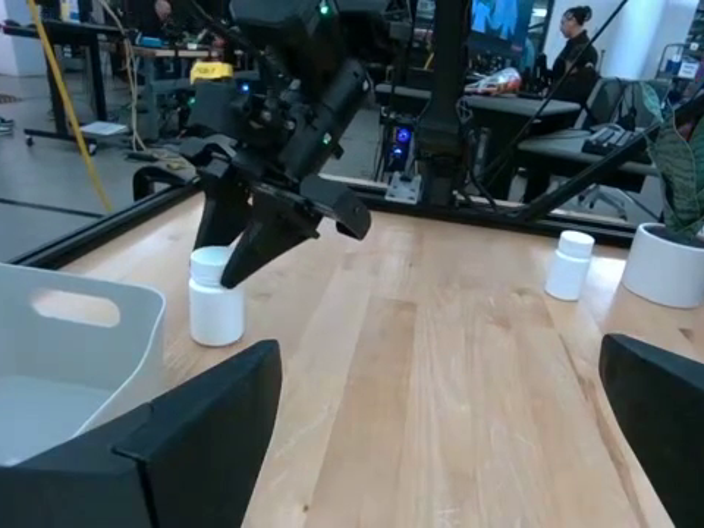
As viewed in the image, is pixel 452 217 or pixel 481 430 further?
pixel 452 217

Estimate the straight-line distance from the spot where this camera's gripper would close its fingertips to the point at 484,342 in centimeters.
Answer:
34.6

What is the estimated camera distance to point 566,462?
0.304 m

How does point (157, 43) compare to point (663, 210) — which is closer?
point (663, 210)

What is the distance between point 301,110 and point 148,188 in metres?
0.464

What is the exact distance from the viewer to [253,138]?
0.338 metres

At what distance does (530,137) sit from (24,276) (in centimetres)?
124.6

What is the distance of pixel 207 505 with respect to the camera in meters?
0.076

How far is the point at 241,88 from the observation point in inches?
12.54

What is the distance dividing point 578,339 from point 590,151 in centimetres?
85.1

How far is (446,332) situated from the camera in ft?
1.459

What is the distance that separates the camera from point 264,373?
0.317 feet

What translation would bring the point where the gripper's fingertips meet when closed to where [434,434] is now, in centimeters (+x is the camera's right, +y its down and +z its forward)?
(3.7, 9.8, 21.4)

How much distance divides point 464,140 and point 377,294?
1.065ft

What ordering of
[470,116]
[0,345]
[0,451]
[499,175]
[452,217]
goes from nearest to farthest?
[0,451], [0,345], [470,116], [452,217], [499,175]

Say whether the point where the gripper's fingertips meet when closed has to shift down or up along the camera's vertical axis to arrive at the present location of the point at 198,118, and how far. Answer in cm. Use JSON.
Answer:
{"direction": "up", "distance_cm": 11.9}

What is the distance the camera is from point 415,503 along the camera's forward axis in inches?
10.65

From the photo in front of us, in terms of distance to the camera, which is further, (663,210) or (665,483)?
(663,210)

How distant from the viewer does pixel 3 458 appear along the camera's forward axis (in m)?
0.280

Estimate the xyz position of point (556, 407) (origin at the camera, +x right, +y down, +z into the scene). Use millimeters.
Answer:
(160, 112, 356)

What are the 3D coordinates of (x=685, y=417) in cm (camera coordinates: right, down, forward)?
(5.6, 2.6, 7.5)

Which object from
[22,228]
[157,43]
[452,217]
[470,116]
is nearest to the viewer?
[470,116]

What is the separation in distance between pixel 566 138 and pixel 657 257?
2.885ft

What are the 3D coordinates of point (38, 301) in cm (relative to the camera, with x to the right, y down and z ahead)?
(-21.5, 2.6, 34.4)

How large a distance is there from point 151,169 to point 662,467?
763 mm

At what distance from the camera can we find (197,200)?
730mm

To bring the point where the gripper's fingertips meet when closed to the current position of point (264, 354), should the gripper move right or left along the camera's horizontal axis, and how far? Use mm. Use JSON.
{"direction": "left", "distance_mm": 37}
